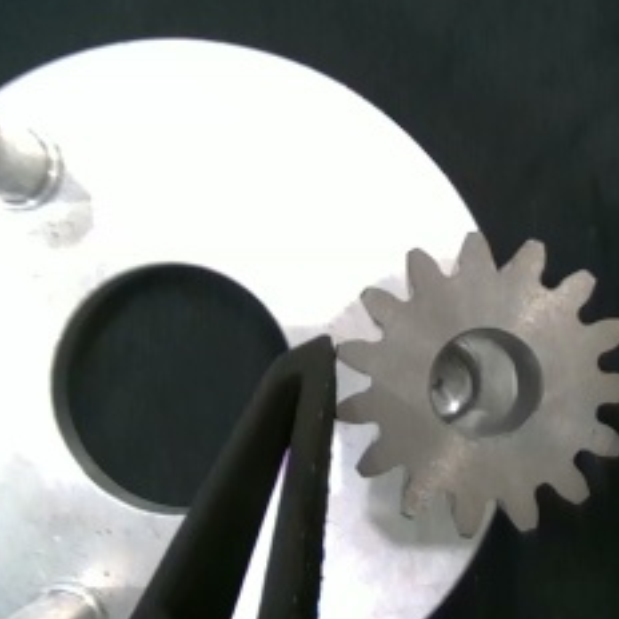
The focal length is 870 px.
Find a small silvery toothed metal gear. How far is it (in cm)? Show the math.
Location: (486, 393)
Endpoints: (472, 233), (497, 504)
Apparent size = sqrt((497 - 472)**2 + (504 - 233)**2) = 272 px
Real size ~ 3.8 cm
Depth = focal length * real size / apparent size = 870 * 3.8 / 272 = 12.2 cm
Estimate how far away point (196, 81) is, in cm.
17.0
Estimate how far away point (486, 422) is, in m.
0.13
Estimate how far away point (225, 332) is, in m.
0.18
